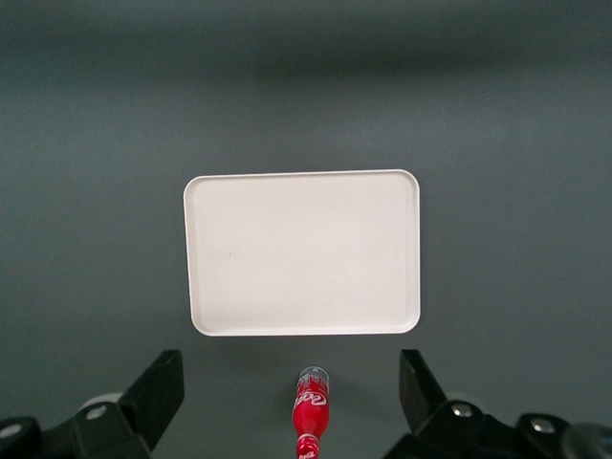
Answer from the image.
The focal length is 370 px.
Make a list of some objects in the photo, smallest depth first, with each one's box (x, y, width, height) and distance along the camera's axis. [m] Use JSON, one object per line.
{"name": "red cola bottle", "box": [293, 366, 36, 93], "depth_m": 0.512}
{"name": "white rectangular tray", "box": [184, 170, 236, 166], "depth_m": 0.606}

